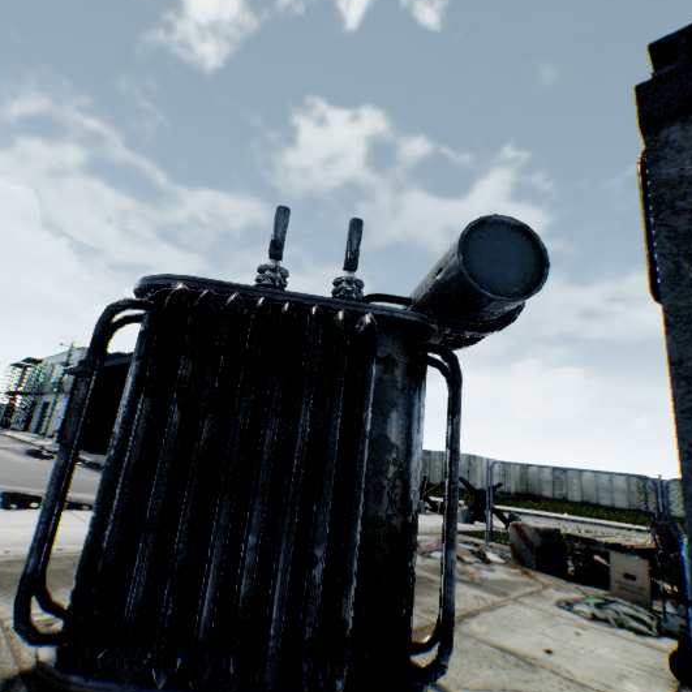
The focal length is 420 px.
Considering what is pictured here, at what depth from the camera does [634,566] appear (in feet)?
23.0

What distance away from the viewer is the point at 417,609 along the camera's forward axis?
544cm

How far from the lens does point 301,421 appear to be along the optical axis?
2.74m

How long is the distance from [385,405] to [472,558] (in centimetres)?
754

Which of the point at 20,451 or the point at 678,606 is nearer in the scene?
the point at 678,606

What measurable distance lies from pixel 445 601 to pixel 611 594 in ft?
18.7

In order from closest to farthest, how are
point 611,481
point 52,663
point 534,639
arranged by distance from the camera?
1. point 52,663
2. point 534,639
3. point 611,481

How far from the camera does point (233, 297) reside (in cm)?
296

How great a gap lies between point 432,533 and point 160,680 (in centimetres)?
1085

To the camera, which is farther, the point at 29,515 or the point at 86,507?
the point at 86,507

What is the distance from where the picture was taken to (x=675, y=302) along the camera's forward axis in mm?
1637

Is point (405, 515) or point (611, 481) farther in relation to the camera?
point (611, 481)

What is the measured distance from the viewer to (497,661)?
13.9ft

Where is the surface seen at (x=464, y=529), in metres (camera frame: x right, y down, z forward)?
(3.79, 5.95, 13.93)

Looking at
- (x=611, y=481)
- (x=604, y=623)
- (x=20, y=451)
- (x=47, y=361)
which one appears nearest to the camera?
(x=604, y=623)

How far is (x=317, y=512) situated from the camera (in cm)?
265

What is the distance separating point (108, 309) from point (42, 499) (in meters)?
9.83

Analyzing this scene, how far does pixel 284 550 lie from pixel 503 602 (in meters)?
5.22

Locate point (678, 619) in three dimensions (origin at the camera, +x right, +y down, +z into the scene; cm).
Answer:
(434, 359, 584)

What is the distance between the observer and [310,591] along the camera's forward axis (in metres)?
2.52

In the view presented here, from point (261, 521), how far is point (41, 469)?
18166 millimetres

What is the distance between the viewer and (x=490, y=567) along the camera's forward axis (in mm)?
8623

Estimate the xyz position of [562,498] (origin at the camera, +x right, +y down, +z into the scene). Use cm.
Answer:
(2067, 1466, 4190)
